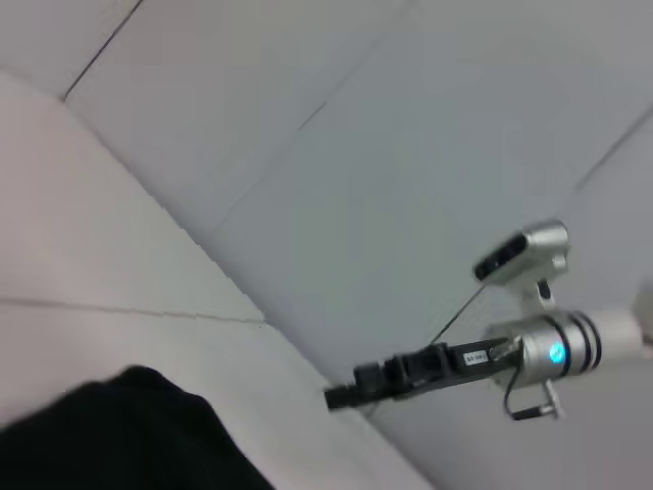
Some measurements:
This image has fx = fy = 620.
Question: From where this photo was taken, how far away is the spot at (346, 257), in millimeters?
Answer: 900

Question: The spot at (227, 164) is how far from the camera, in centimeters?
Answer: 97.4

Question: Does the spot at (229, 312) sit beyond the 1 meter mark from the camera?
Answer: No.

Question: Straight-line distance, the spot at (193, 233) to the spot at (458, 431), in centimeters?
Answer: 49.2

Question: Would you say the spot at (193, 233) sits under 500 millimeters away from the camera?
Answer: No.

